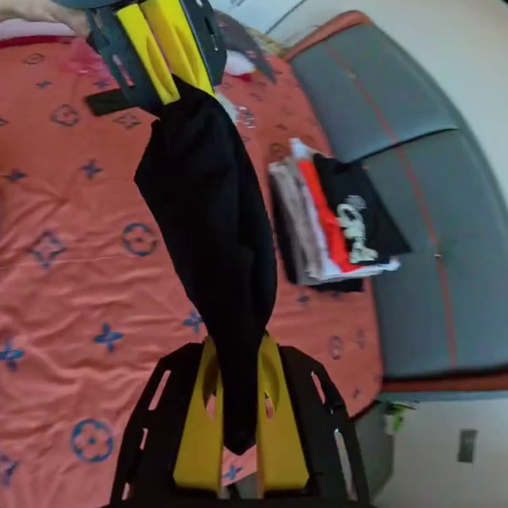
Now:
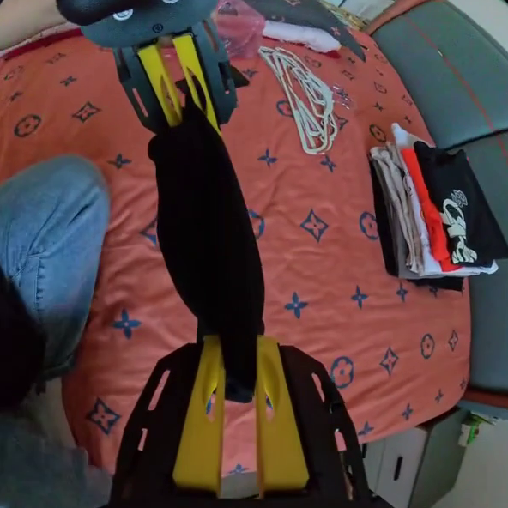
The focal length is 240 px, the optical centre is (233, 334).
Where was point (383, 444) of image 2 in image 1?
hidden
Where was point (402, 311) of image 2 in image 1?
[305, 317]
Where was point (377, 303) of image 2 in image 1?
[280, 311]
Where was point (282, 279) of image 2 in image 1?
[178, 294]
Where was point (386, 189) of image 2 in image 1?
[283, 201]
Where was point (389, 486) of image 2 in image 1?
hidden
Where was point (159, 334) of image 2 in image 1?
[45, 364]
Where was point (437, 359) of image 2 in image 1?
[347, 359]
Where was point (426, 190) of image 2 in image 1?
[324, 197]
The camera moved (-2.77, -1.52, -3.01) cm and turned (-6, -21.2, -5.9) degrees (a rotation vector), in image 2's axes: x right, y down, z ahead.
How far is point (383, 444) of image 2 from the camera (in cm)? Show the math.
In image 1: hidden, so can't triangulate
Estimated depth: about 99.7 cm
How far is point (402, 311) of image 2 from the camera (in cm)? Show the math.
In image 1: (305, 317)
Lens distortion: too large to triangulate
Estimated depth: about 58.7 cm
